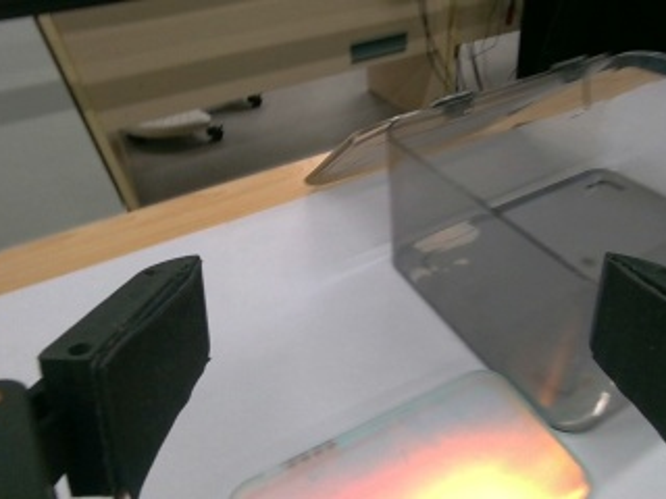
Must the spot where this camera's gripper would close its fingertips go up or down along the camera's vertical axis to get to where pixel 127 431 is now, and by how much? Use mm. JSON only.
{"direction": "down", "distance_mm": 19}

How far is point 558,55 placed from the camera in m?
1.359

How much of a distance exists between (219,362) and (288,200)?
19.5 centimetres

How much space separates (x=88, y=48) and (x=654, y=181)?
4.104ft

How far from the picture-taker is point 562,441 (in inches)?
8.22

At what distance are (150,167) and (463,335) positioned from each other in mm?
1739

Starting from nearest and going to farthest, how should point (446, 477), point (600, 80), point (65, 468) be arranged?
point (65, 468), point (446, 477), point (600, 80)

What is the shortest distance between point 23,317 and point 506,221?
31.1 cm

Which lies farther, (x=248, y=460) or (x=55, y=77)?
(x=55, y=77)

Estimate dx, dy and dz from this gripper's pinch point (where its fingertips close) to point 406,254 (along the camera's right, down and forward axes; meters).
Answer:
(0.033, -0.004, 0.172)

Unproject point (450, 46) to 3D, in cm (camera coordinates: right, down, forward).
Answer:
(41.6, -71.6, 157.3)

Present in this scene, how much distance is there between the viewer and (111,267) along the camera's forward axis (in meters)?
0.341

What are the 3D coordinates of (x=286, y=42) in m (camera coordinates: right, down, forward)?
(-0.137, -0.612, 1.337)

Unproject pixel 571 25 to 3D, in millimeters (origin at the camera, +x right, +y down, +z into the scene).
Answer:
(707, -663, 1301)

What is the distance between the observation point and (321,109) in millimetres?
2033

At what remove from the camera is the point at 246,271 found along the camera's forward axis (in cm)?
32.4

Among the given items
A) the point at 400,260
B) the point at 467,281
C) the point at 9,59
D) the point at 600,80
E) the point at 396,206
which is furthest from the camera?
the point at 9,59

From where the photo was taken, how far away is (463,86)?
67.73 inches

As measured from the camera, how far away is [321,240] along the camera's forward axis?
0.342 m

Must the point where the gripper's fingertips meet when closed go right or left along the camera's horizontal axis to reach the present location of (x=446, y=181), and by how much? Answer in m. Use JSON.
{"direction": "right", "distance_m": 0.040}

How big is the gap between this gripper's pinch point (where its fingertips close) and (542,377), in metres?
0.132

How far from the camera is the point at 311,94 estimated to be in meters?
2.184

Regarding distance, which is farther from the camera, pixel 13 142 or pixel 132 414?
pixel 13 142

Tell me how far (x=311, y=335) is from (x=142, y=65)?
1189 mm

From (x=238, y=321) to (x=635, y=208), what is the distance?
0.306m

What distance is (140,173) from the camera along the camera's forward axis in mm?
1740

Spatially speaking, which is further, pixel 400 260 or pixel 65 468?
pixel 400 260
